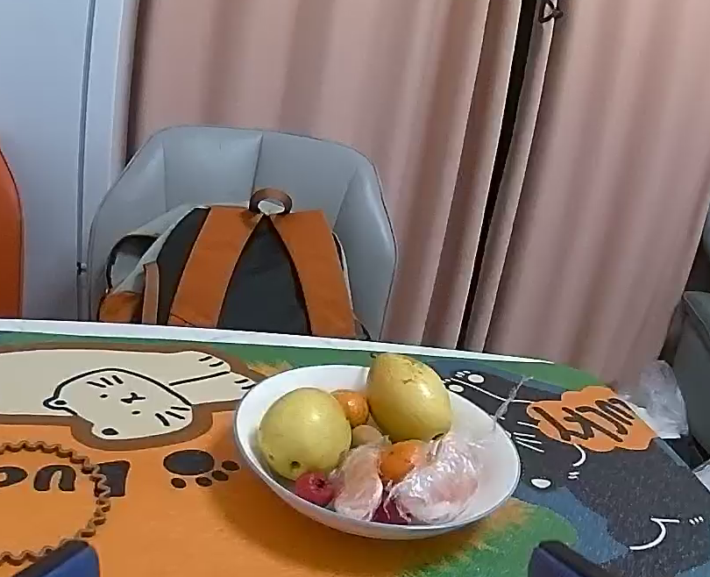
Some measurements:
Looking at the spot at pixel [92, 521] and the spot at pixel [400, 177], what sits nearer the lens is the spot at pixel [92, 521].
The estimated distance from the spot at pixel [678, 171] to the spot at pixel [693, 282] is 0.46 m.
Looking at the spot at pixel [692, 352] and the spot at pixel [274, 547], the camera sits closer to the spot at pixel [274, 547].
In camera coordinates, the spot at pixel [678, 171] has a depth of 1.94 m.
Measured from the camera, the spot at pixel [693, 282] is 2.16 m away.
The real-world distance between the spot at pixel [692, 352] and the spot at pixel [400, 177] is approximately 1.19 m.
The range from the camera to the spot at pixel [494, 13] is 1.63 m.
